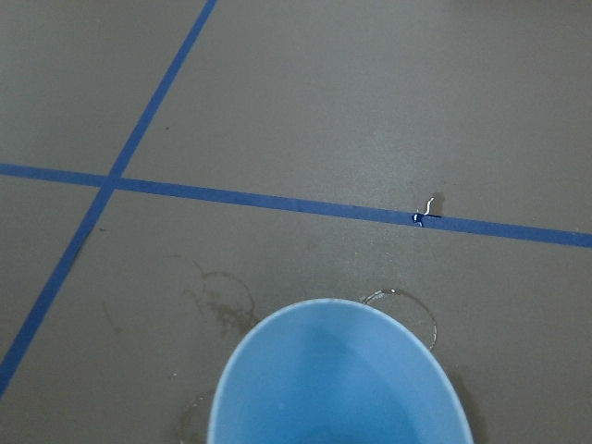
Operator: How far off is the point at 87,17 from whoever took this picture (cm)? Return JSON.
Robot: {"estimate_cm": 41.3}
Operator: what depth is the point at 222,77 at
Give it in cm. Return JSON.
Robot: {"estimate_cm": 35.7}
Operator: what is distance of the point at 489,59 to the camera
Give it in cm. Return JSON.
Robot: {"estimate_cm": 35.8}
